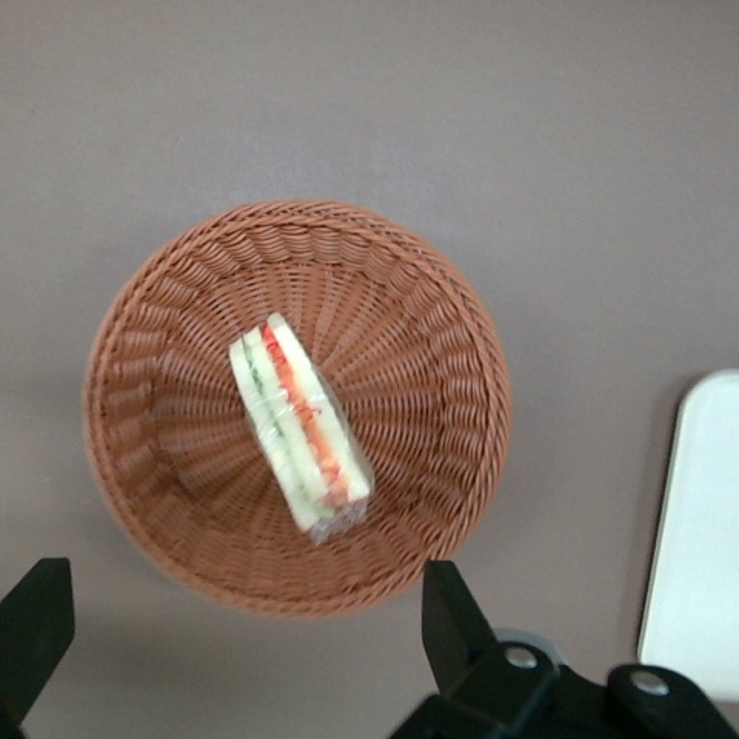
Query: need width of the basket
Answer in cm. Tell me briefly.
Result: 29.0 cm wide.
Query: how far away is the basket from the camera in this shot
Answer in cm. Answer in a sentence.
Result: The camera is 44.9 cm from the basket.
